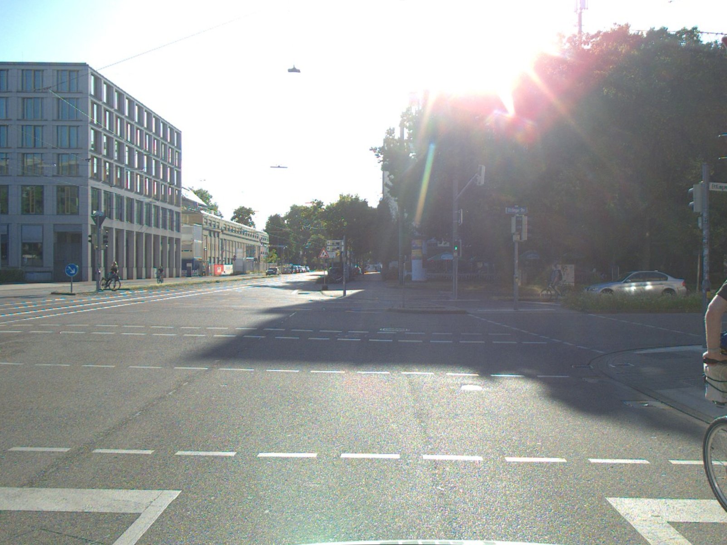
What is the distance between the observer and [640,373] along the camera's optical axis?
11.3m

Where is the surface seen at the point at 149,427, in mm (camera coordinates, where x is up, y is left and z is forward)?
(-1427, 2069, 7223)

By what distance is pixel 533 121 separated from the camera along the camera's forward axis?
144ft

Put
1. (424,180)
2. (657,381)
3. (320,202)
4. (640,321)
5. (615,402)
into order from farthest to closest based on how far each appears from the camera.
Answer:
(320,202) → (424,180) → (640,321) → (657,381) → (615,402)

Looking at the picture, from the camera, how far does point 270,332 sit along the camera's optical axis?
693 inches

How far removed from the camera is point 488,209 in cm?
4358

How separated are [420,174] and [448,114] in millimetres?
4177

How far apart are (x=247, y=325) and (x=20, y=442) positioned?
12.6m

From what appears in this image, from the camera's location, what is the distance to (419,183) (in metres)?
46.8

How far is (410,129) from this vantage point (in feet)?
169

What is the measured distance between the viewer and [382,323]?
20.5 m

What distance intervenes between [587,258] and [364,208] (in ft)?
78.4

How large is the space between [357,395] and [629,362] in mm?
5551

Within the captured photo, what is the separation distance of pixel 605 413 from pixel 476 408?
1474 mm

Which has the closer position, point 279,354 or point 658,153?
point 279,354

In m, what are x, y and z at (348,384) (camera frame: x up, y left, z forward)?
(-1.46, 0.21, 10.01)

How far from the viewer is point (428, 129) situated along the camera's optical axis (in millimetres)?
49225

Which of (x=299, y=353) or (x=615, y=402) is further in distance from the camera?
(x=299, y=353)

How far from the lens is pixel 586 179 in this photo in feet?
136

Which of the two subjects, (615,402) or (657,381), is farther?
(657,381)

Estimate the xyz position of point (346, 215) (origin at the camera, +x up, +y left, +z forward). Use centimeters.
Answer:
(560, 180, 7595)

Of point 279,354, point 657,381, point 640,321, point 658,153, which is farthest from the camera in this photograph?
point 658,153

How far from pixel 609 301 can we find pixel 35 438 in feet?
68.7
